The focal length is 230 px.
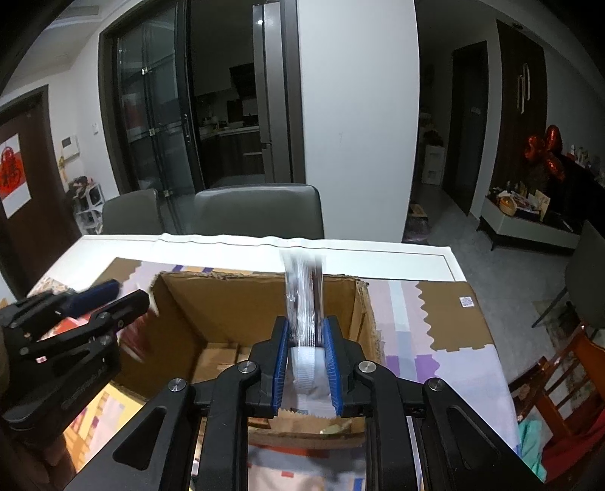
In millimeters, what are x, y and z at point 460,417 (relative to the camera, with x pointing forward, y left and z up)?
(47, -47, -48)

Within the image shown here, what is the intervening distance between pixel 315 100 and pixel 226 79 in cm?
270.3

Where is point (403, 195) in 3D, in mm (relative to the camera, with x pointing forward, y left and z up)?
(1214, -556, 366)

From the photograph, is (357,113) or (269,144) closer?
(357,113)

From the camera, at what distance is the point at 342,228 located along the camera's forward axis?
4.612 feet

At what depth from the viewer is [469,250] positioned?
1701 millimetres

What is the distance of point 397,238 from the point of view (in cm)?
139.1

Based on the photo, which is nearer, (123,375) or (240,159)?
(123,375)

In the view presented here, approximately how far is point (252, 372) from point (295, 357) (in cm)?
3.5

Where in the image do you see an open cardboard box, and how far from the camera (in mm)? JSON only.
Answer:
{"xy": [235, 302], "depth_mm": 256}

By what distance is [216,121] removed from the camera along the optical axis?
3106 mm

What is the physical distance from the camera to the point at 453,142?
2.38 meters

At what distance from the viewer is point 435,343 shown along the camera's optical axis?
1.026 feet

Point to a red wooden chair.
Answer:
(559,381)

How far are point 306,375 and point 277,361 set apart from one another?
0.03 meters

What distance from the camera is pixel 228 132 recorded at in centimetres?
287.2

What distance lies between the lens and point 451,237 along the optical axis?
188.3 cm

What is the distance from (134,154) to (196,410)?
2.05 metres

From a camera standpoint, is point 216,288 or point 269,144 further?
point 269,144
